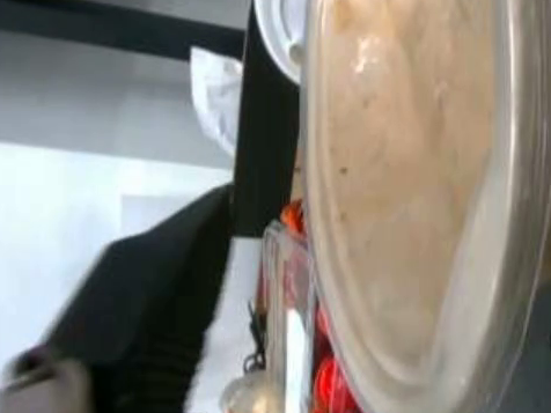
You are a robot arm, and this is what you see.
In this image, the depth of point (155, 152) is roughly 89.6 centimeters.
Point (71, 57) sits 99.7 centimeters from the camera.
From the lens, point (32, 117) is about 89.5 centimeters away.
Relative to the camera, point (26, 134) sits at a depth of 86.9 centimeters.
